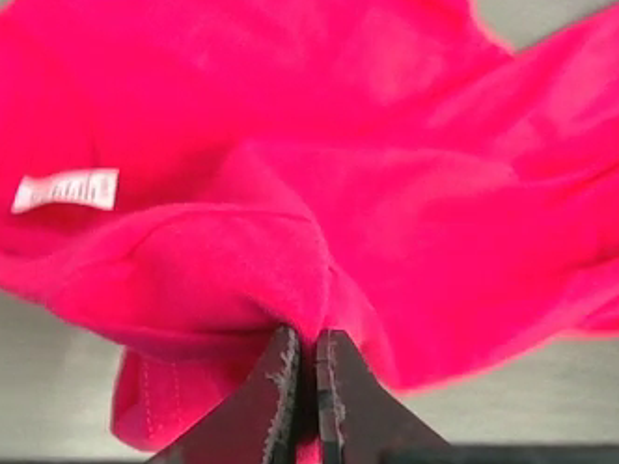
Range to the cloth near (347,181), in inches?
15.8

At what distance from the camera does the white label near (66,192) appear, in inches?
13.2

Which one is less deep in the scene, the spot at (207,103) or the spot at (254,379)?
spot at (254,379)

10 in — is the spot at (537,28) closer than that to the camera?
no

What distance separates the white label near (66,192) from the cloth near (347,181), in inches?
5.8

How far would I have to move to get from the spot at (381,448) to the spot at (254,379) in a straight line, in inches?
1.3

